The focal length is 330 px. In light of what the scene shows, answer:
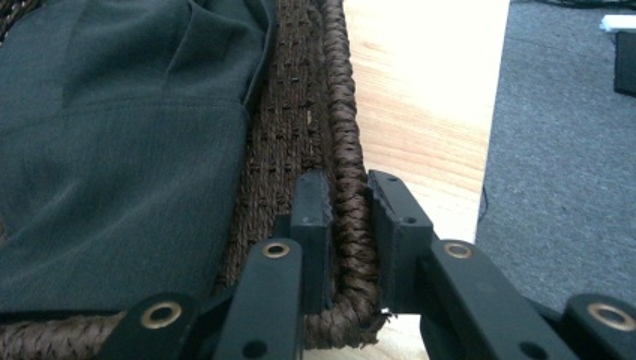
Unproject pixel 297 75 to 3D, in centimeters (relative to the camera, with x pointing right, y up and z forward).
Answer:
(-1.3, 7.0, 22.0)

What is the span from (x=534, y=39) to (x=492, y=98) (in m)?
1.263

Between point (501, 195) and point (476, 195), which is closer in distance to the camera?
point (476, 195)

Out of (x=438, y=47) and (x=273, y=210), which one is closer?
(x=273, y=210)

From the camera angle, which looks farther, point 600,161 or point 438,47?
point 600,161

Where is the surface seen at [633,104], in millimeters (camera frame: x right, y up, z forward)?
(1037, 247, 1064)

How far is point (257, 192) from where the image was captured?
187 millimetres

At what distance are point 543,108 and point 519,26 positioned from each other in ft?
1.345

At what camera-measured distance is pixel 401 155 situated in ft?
0.782

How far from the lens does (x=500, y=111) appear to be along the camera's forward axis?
106.7 centimetres

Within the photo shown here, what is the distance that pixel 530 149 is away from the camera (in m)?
0.997

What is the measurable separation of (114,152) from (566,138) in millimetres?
1224

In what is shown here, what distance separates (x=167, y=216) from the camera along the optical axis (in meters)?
0.160

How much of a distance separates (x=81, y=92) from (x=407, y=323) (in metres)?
0.236

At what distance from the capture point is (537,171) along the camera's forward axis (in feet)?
3.150

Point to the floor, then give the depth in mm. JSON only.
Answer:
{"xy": [554, 150], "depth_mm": 992}

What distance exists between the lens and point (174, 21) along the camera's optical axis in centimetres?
21.7

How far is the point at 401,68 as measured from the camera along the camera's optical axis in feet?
0.905
